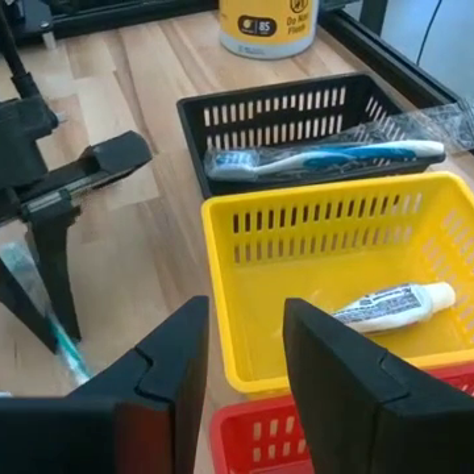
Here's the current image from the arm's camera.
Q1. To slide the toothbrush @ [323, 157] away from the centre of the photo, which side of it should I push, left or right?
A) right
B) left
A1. B) left

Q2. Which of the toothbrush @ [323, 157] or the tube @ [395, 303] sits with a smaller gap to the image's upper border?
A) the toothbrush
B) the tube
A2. A) the toothbrush

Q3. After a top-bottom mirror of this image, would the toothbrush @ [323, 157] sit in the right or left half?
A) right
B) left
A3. A) right

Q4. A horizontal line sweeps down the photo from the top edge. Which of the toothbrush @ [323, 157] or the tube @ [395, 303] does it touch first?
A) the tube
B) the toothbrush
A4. B) the toothbrush

